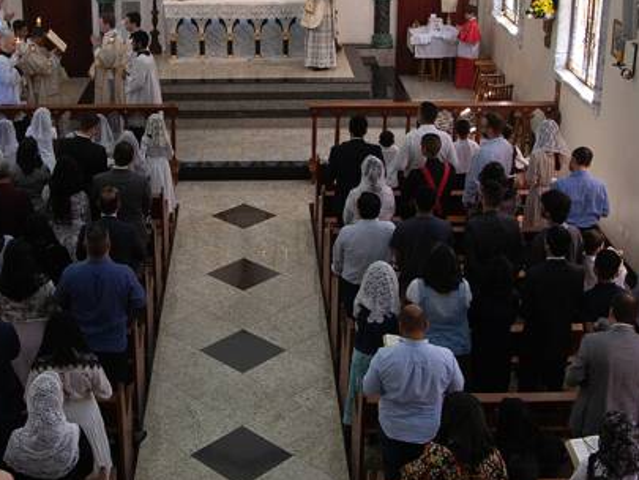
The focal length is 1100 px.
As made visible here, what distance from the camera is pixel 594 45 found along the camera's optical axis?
12606 mm

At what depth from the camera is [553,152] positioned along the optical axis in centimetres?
1045

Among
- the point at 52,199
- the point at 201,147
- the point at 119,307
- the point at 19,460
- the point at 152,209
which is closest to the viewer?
the point at 19,460

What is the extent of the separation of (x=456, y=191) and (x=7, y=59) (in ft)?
18.2

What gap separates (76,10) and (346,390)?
11084 millimetres

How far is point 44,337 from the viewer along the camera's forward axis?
19.5 ft

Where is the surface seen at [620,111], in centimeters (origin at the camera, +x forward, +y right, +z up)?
(1116, 300, 129)

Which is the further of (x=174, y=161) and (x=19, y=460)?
(x=174, y=161)

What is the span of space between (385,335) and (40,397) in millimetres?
2481

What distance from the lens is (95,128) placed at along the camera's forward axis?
1020 centimetres

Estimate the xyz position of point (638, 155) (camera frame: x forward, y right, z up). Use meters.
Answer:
(10.65, 3.01, 0.81)

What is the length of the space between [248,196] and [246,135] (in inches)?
78.2

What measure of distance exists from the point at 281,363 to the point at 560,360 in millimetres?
2487

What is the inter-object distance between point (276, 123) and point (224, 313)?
5513mm

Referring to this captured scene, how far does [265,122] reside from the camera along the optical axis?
15.1 m

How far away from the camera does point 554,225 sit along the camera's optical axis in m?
7.85

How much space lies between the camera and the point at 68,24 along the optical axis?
1768 centimetres

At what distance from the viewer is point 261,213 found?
40.4 feet

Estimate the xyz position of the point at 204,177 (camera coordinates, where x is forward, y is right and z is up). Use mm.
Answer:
(13311, -1400, 756)

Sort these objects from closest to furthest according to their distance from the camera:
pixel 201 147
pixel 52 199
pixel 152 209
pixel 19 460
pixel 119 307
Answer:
1. pixel 19 460
2. pixel 119 307
3. pixel 52 199
4. pixel 152 209
5. pixel 201 147

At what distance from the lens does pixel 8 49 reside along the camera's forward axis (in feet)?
42.8

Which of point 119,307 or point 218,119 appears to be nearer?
point 119,307

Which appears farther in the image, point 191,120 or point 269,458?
point 191,120
